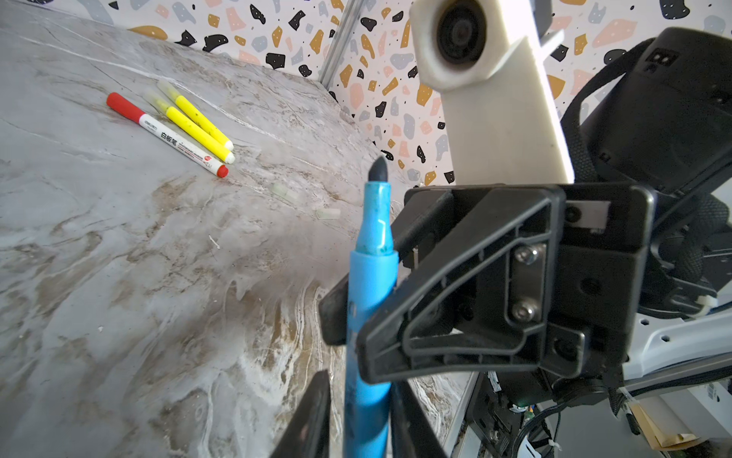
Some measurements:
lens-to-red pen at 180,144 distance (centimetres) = 31.2
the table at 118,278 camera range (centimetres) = 21.2
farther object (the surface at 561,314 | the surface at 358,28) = surface at 358,28
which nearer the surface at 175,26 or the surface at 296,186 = surface at 296,186
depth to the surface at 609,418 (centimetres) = 49.8
